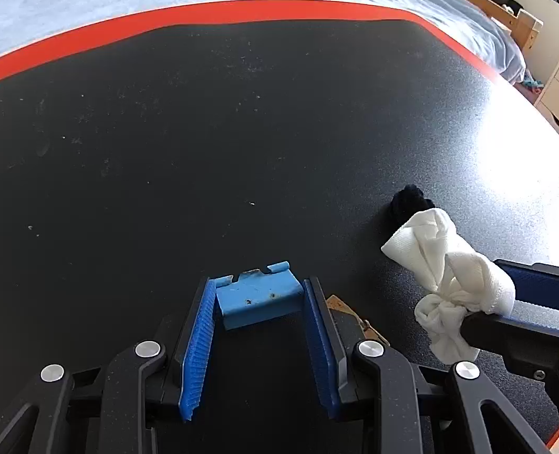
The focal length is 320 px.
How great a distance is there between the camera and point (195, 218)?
16.0 cm

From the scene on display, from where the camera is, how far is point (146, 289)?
13.7 cm

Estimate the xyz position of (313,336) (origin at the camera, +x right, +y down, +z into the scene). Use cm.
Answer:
(1.1, 3.4, 9.7)

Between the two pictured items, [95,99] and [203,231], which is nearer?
[203,231]

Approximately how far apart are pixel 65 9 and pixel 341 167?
70.7cm

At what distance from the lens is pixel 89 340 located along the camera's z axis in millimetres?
119

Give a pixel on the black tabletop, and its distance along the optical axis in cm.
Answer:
(151, 143), 18.4 cm

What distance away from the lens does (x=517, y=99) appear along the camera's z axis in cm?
30.4

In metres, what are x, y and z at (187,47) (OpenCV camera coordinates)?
(-0.083, -0.164, 0.254)

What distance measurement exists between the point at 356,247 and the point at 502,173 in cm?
16.2

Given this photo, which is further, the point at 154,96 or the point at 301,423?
the point at 154,96

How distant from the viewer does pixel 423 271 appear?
12.4 centimetres

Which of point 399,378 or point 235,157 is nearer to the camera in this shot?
point 399,378

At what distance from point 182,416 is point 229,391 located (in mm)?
57

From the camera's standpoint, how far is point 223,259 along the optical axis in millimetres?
150

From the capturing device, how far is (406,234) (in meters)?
0.134

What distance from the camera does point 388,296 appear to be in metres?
0.150

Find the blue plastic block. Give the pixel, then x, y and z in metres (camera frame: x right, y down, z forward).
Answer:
(258,301), at (-0.007, 0.027, 0.114)

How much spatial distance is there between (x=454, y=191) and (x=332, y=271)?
112 mm
